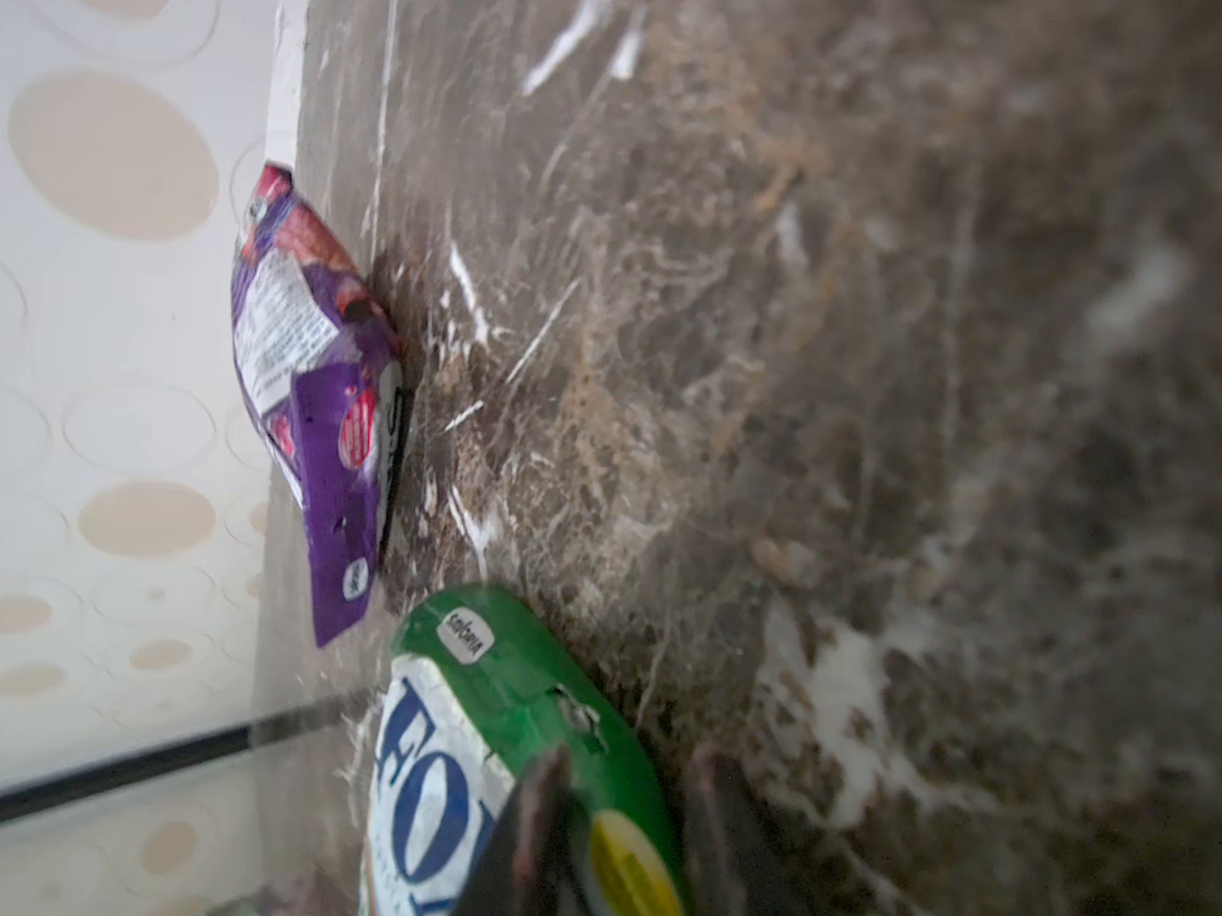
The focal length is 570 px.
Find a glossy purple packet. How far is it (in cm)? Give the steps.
Pixel: (313, 333)
Endpoints: (262, 174), (379, 563)
Size in pixels = sqrt((379 - 262)^2 + (563 - 174)^2) = 406 px
Actual size: about 16.6 cm
Distance from the camera = focal length * actual size / size in pixels = 570 * 16.6 / 406 = 23.3 cm
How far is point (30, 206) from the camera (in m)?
0.374
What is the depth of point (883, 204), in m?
0.071
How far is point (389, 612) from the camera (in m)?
0.249
